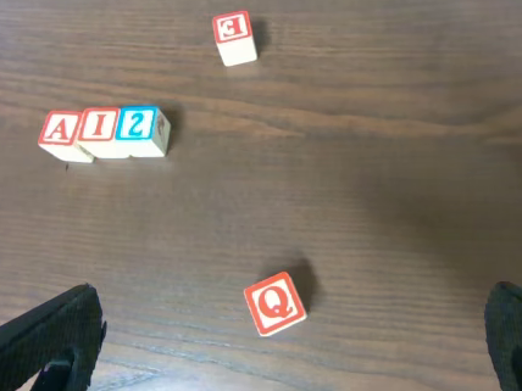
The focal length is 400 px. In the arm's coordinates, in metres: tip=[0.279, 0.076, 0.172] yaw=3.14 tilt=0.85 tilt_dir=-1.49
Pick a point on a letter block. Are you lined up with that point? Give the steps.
Letter block: at (276, 307)
Going straight down, the gripper lands at: (315, 335)
Error right in the image ≈ -0.023 m
Error up in the image ≈ 0.015 m
Image right, in the arm's axes = (cos(yaw), sin(yaw)) = (cos(3.14), sin(3.14)) = (-1.000, 0.002)
Image up, in the arm's axes = (-sin(yaw), cos(yaw)) = (-0.002, -1.000)
Move = error right × image right + error up × image up = -0.023 × (-1.000, 0.002) + 0.015 × (-0.002, -1.000) = (0.023, -0.015) m
Target = tip + move = (0.279, 0.076) + (0.023, -0.015) = (0.302, 0.061) m
Distance to move = √(0.023² + (-0.015)²) = 0.027 m
Lined up (within 0.02 m)? 0.027 ≥ 0.02, so no
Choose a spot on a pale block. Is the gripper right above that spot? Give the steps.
Pale block: at (98, 140)
Going straight down, the gripper lands at: (315, 335)
Error right in the image ≈ -0.159 m
Error up in the image ≈ 0.133 m
Image right, in the arm's axes = (cos(yaw), sin(yaw)) = (cos(3.14), sin(3.14)) = (-1.000, 0.002)
Image up, in the arm's axes = (-sin(yaw), cos(yaw)) = (-0.002, -1.000)
Move = error right × image right + error up × image up = -0.159 × (-1.000, 0.002) + 0.133 × (-0.002, -1.000) = (0.159, -0.133) m
Target = tip + move = (0.279, 0.076) + (0.159, -0.133) = (0.438, -0.057) m
Distance to move = √(0.159² + (-0.133)²) = 0.207 m
Lined up (within 0.02 m)? 0.207 ≥ 0.02, so no
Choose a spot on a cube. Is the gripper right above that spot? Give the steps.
Cube: at (233, 32)
Going straight down, the gripper lands at: (315, 335)
Error right in the image ≈ -0.061 m
Error up in the image ≈ 0.228 m
Image right, in the arm's axes = (cos(yaw), sin(yaw)) = (cos(3.14), sin(3.14)) = (-1.000, 0.002)
Image up, in the arm's axes = (-sin(yaw), cos(yaw)) = (-0.002, -1.000)
Move = error right × image right + error up × image up = -0.061 × (-1.000, 0.002) + 0.228 × (-0.002, -1.000) = (0.061, -0.228) m
Target = tip + move = (0.279, 0.076) + (0.061, -0.228) = (0.340, -0.152) m
Distance to move = √(0.061² + (-0.228)²) = 0.236 m
Lined up (within 0.02 m)? 0.236 ≥ 0.02, so no
